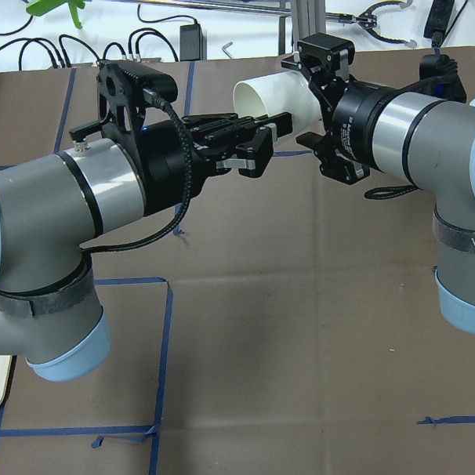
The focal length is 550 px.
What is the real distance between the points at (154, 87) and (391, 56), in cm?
76.6
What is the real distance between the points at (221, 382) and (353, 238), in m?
0.312
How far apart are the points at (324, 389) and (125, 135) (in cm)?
48.3
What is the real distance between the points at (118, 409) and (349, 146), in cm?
53.9
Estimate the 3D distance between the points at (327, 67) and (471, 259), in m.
0.230
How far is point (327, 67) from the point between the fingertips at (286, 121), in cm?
7.9
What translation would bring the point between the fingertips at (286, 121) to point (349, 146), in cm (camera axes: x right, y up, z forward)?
6.2, -4.5, -7.1
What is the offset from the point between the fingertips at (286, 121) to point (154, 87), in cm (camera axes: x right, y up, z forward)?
-9.5, -2.0, -15.8
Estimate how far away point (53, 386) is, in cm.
82.9
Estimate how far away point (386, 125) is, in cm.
46.1
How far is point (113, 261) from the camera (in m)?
0.912
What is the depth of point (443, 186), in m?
0.426
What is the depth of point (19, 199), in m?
0.406
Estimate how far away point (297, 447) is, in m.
0.774
